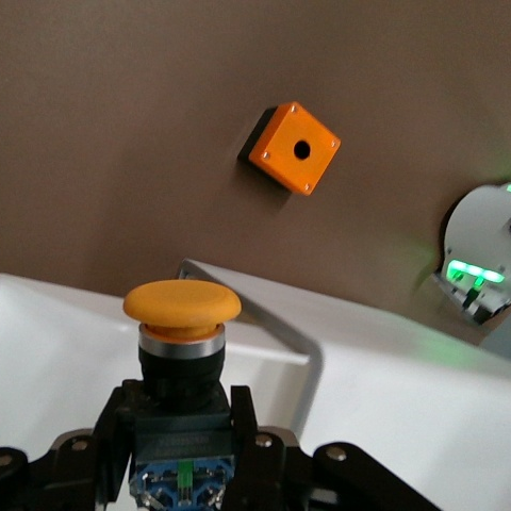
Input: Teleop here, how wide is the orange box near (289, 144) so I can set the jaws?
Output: 4 inches
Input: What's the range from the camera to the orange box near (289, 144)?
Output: 18 inches
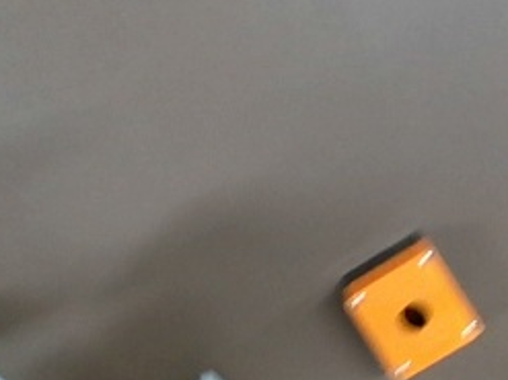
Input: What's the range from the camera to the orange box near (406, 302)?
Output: 23 inches
